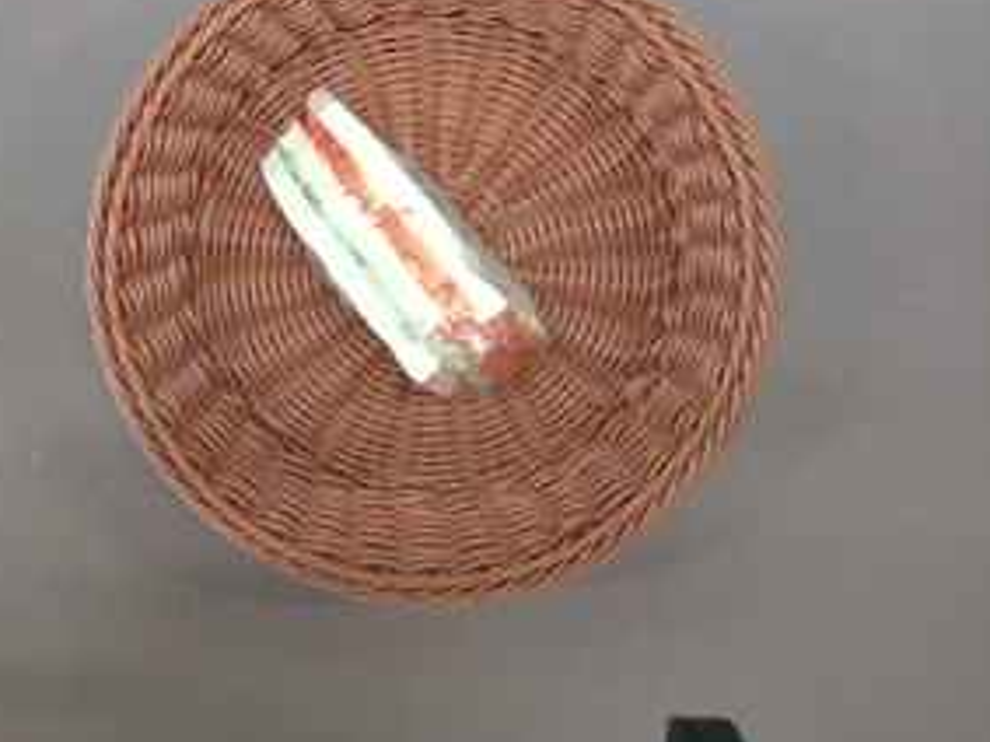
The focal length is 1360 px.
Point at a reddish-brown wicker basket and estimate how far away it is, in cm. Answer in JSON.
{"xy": [550, 92], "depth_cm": 60.3}
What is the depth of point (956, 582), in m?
0.642
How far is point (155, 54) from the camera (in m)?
0.623
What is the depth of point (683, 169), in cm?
59.0
